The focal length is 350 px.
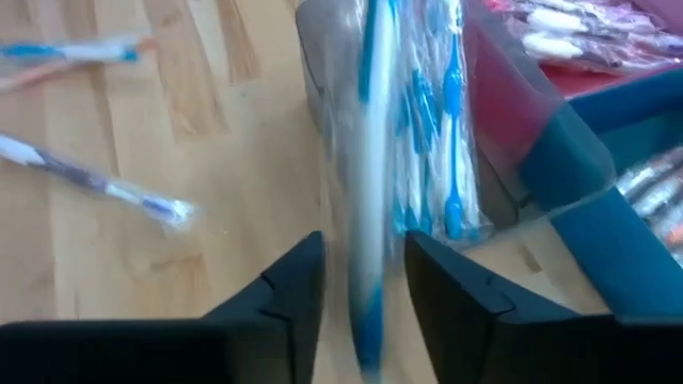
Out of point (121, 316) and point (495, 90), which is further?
point (495, 90)

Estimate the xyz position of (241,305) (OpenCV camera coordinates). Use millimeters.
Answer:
(-18, 21, 63)

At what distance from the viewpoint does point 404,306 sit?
0.228 metres

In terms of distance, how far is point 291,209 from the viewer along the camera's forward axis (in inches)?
10.01

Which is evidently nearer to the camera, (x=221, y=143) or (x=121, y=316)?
(x=121, y=316)

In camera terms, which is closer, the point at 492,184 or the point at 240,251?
the point at 240,251

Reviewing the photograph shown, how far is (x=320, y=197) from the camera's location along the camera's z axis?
0.260m

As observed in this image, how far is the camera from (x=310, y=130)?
0.287m

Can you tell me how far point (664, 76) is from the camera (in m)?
0.259

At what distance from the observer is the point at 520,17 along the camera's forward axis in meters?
0.304

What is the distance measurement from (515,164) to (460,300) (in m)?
0.246

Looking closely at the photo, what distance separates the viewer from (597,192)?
187 mm

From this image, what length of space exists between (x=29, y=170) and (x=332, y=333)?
0.249 meters

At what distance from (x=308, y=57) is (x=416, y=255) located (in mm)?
190

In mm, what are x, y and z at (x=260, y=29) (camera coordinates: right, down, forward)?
(-77, -156, 338)

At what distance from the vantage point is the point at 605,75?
0.323 metres

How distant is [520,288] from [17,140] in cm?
34.5
